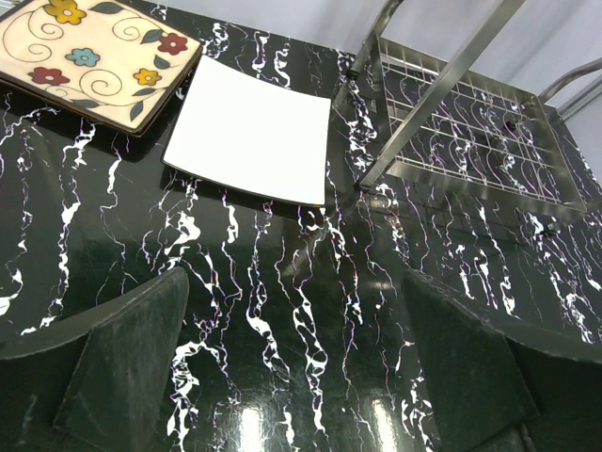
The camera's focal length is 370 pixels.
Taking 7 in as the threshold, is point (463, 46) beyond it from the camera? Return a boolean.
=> True
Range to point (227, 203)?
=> Looks like 0.467 m.
